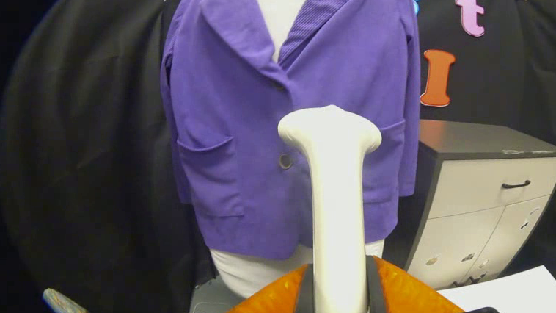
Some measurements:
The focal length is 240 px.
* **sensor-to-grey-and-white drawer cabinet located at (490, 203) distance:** 38 centimetres.
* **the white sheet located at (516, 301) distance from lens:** 31 centimetres.
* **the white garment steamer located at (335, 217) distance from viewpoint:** 13 centimetres.
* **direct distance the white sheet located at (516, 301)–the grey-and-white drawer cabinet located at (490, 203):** 46 centimetres.
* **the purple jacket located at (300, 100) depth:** 34 centimetres.
